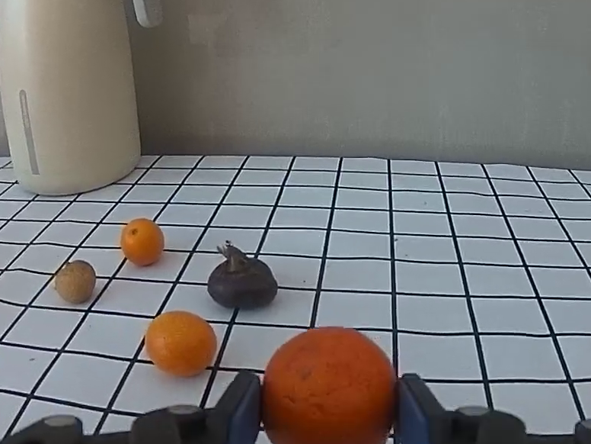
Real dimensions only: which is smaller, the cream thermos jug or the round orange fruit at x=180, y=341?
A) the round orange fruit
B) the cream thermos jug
A
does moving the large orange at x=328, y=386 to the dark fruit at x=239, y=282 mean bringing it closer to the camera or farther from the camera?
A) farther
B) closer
A
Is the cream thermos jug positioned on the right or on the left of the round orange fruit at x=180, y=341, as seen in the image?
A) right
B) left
B
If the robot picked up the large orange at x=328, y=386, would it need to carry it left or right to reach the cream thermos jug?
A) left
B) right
A
